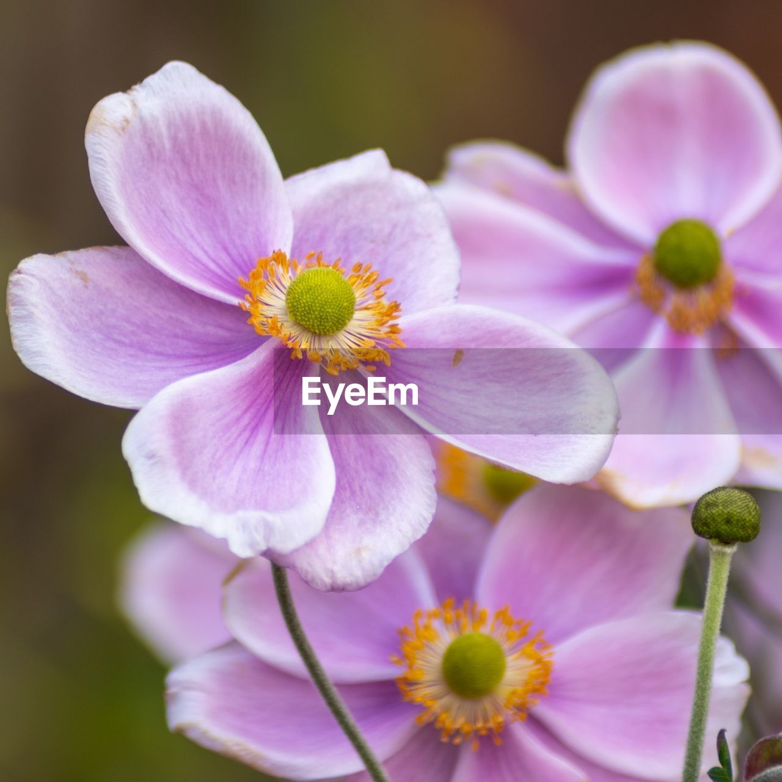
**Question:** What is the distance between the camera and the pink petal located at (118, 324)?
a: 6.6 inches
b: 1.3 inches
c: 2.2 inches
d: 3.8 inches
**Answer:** a

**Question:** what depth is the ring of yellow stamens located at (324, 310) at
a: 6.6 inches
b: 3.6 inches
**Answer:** a

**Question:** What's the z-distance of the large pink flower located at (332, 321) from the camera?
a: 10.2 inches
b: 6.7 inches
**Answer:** b

